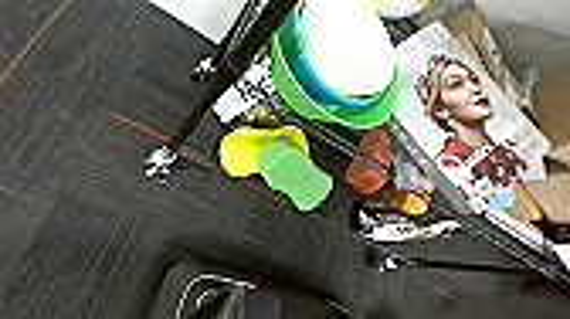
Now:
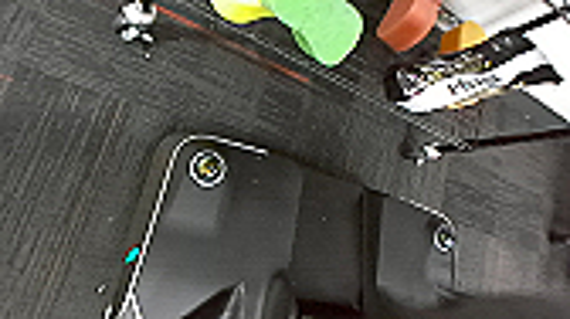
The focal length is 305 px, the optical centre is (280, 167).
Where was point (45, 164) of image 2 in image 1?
[66, 278]
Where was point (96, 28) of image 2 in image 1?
[125, 162]
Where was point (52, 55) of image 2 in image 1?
[87, 185]
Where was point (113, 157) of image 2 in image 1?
[123, 271]
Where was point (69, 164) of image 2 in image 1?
[86, 278]
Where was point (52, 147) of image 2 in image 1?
[74, 263]
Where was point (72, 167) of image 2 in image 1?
[88, 281]
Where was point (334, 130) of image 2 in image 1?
[309, 241]
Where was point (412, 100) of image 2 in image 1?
[370, 233]
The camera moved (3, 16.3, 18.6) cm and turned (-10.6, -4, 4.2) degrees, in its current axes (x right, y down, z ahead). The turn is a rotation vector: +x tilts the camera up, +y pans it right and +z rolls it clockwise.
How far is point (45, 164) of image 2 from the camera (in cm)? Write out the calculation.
Same point in image 1: (66, 278)
Lens distortion: small
Corrected for the turn = (66, 278) rotated by (10.6, 4, -4.2) degrees = (112, 227)
Disparity in x = 112 - 45 = 67 px
Pixels from centre = 112 - 280 = -168 px
Depth = (focal length · move right - pixels from centre · move ahead) / disparity = (305 · 3 - (-168) · 18.6) / 67 = (915 - (-3124.8)) / 67 = 4039.8 / 67 = 60.3 cm
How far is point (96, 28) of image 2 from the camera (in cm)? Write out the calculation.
Same point in image 1: (125, 162)
Lens distortion: small
Corrected for the turn = (125, 162) rotated by (10.6, 4, -4.2) degrees = (147, 116)
Disparity in y = 116 - 28 = 88 px
Pixels from centre = 116 - 167 = -51 px
Depth = (focal length · move down - pixels from centre · move ahead) / disparity = (305 · 16.3 - (-51) · 18.6) / 88 = (4971.5 - (-948.6)) / 88 = 5920.1 / 88 = 67.3 cm
